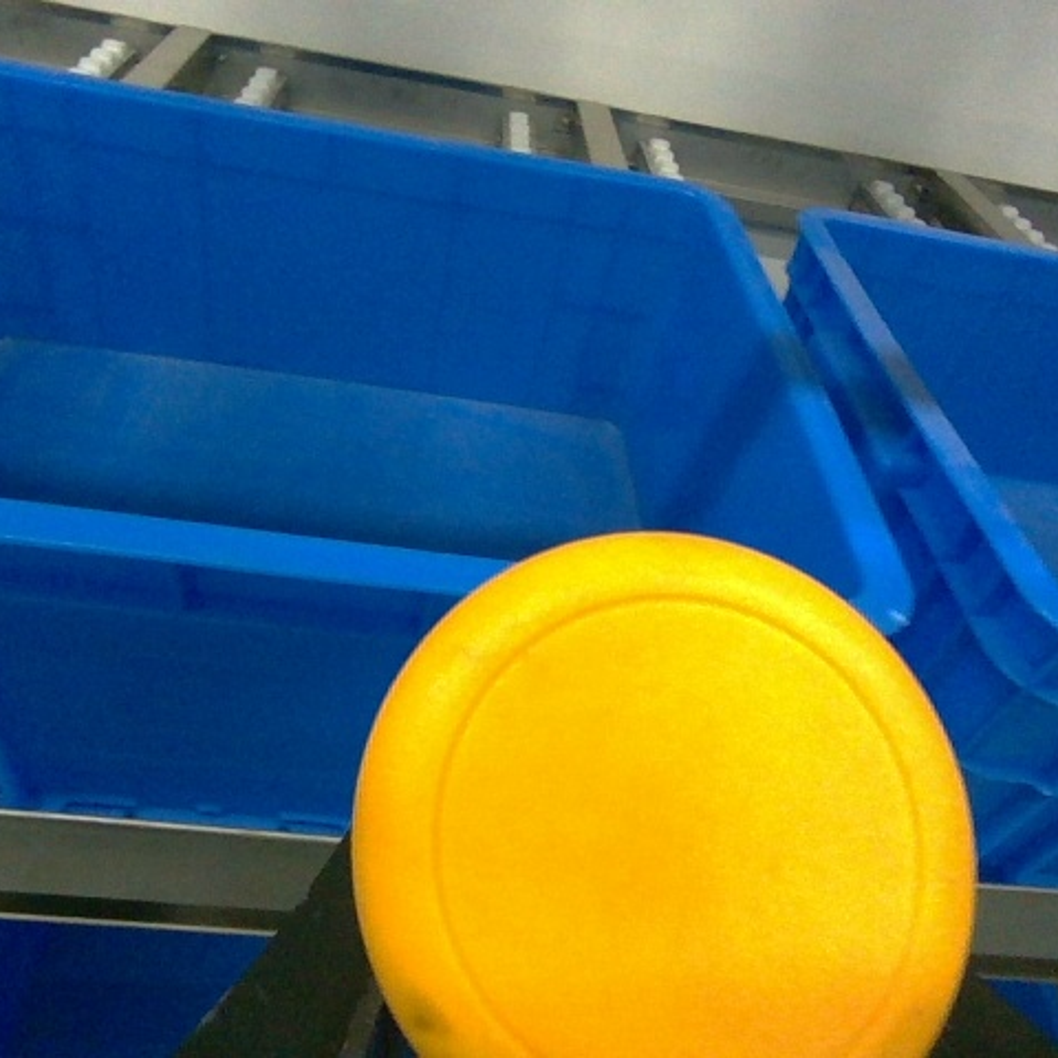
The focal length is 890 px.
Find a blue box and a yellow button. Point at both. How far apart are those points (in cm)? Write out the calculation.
Blue box: pixel (102, 532), depth: about 22.7 cm
Yellow button: pixel (664, 805), depth: about 6.4 cm
Offset across the image: about 11.6 cm
Depth offset = 22.7 - 6.4 = 16.3 cm
Distance = sqrt(offset across the image^2 + depth offset^2) = sqrt(11.6^2 + 16.3^2) = 20.0 cm
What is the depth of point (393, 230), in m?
0.49
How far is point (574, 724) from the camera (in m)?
0.06
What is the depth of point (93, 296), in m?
0.52
